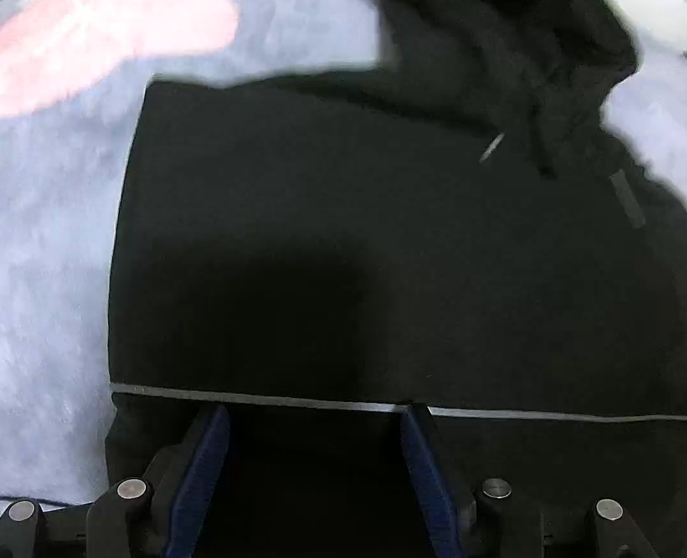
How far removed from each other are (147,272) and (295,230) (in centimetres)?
5.7

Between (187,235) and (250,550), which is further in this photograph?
(187,235)

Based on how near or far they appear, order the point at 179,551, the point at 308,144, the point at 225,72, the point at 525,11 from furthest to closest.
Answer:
the point at 525,11
the point at 225,72
the point at 308,144
the point at 179,551

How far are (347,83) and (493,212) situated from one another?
0.097 m

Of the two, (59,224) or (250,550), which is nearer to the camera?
(250,550)

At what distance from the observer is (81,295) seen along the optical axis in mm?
145

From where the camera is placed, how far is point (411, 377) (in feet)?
0.445

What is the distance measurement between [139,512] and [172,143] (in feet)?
0.475

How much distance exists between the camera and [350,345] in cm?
13.5

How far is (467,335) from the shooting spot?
0.148 m

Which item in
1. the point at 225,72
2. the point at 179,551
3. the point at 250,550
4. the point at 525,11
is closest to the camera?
the point at 179,551

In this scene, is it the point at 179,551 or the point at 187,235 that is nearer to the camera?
the point at 179,551

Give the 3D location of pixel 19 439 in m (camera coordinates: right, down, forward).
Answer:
(-0.136, 0.066, 0.115)

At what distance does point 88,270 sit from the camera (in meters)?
0.149

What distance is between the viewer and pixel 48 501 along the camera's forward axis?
4.30 inches

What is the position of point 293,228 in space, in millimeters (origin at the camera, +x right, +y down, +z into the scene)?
(-19, -19, 148)

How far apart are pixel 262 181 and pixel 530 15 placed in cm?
30.4

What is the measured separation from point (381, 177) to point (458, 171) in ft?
0.140

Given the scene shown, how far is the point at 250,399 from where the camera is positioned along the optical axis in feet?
0.397

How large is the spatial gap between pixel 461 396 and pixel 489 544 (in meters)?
0.078

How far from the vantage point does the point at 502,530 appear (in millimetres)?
61

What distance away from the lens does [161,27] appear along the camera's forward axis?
0.213 meters

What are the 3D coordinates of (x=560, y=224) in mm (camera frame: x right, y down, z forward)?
(117, -31, 190)
